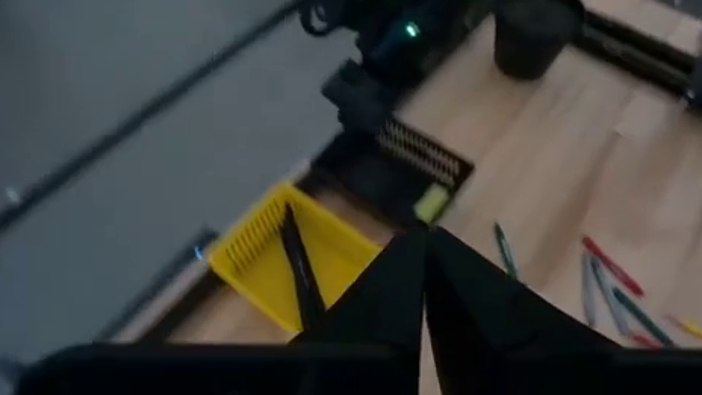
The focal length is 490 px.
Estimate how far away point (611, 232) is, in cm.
56.6
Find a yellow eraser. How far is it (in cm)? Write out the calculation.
Position in the image: (431, 203)
Edge pixels: (419, 216), (443, 189)
Apparent size = sqrt((443 - 419)^2 + (216 - 189)^2) = 36 px
Real size ≈ 4.4 cm
Depth = focal length * real size / apparent size = 490 * 4.4 / 36 = 59.9 cm
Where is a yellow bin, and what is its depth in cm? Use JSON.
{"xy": [247, 256], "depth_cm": 51.6}
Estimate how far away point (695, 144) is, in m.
0.644
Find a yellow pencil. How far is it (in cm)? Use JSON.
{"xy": [693, 330], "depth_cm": 50.3}
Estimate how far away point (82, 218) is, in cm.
142.5
